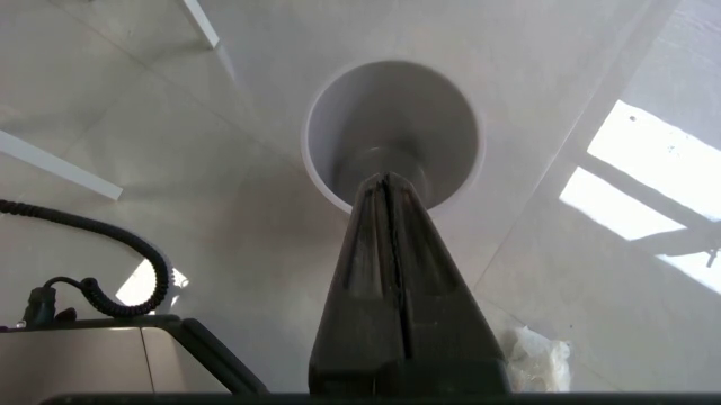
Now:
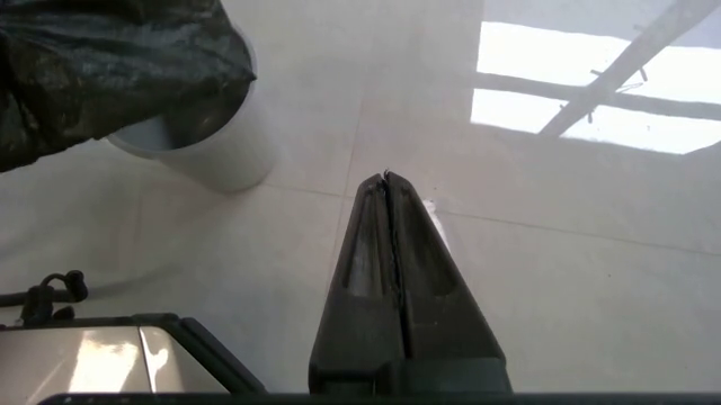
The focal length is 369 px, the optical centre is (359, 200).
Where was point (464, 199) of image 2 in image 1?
[613, 326]
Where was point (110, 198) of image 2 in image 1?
[270, 200]
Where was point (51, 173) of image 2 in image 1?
[226, 158]
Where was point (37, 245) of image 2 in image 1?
[196, 221]
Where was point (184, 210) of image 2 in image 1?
[332, 236]
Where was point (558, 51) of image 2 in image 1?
out of view
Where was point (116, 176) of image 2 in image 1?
[281, 180]
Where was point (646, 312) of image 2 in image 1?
out of view
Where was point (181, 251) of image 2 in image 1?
[319, 275]
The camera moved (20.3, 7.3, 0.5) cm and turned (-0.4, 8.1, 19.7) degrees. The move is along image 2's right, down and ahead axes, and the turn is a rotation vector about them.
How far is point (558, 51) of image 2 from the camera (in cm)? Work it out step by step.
In image 1: out of view, so can't triangulate
Depth by eye ~ 77.9 cm
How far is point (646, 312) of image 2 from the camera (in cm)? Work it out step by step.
In image 1: out of view, so can't triangulate
Depth by eye ~ 65.6 cm
